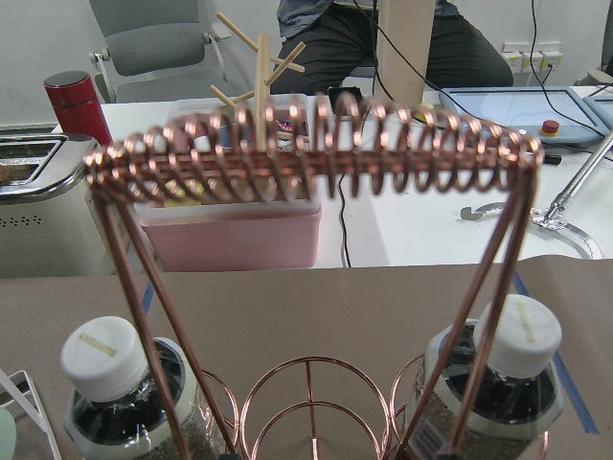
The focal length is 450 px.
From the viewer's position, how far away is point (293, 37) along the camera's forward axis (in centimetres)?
120.8

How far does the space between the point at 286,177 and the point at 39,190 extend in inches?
19.67

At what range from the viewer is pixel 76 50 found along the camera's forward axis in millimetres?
2037

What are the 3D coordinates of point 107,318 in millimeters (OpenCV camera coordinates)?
(-84, 36, 187)

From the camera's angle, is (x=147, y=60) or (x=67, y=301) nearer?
(x=67, y=301)

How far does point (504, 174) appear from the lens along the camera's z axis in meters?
0.087

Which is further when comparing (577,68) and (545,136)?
(577,68)

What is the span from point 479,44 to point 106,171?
1.284 metres

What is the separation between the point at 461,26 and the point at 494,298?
128.4 centimetres

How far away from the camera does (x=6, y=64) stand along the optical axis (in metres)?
2.069

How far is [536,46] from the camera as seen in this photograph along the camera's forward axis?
219.7 centimetres

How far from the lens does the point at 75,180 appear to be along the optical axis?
51.9 cm

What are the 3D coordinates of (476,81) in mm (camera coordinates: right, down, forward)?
(434, -386, 1141)

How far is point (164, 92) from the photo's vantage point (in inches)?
73.17

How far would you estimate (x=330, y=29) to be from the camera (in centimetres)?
120.2

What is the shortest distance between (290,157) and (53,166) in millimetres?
536

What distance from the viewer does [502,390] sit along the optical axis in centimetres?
18.8

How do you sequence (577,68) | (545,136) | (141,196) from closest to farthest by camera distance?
(141,196)
(545,136)
(577,68)

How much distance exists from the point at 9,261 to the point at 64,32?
6.102 feet

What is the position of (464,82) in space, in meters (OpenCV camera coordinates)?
(0.407, -0.387, 1.153)

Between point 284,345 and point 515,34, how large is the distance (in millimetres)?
2281

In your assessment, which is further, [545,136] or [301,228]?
[545,136]

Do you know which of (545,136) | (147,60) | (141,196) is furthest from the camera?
(147,60)
